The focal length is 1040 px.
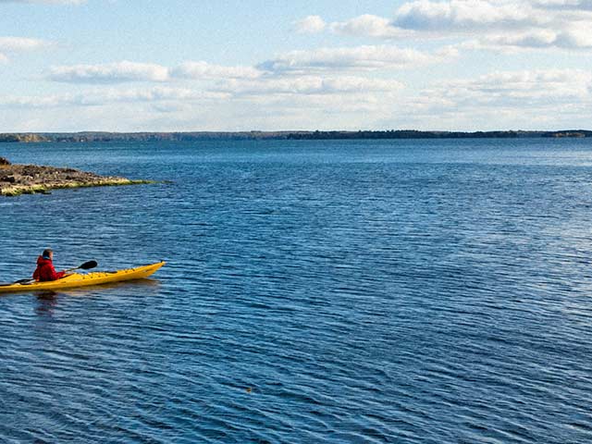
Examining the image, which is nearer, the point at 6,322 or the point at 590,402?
the point at 590,402

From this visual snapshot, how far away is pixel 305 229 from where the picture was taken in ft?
190

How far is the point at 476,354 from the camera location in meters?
25.6

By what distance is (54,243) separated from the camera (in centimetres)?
5222

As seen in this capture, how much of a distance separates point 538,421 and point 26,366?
12210 millimetres

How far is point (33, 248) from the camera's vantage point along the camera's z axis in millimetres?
50061

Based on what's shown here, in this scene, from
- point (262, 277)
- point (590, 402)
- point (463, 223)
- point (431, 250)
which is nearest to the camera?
point (590, 402)

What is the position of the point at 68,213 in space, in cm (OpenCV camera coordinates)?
(-1495, -58, 7024)

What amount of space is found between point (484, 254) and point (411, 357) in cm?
2137

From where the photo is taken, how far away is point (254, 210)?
7408 cm

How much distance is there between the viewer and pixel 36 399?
73.0 feet

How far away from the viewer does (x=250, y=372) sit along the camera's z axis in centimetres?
2420

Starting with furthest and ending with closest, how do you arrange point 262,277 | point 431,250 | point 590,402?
point 431,250
point 262,277
point 590,402

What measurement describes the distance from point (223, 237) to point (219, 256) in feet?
28.2

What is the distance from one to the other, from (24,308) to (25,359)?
292 inches

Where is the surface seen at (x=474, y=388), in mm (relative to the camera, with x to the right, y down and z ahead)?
(3912, 3618, 22451)

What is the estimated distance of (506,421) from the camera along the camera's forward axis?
65.6ft

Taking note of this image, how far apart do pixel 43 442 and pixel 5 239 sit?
36217 millimetres

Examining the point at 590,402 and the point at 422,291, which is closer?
the point at 590,402

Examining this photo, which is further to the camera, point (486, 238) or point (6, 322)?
point (486, 238)

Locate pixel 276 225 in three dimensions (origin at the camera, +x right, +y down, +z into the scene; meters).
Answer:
(-1.11, 0.19, 61.45)

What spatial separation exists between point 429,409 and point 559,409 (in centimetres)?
262

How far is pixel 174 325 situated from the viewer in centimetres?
3016
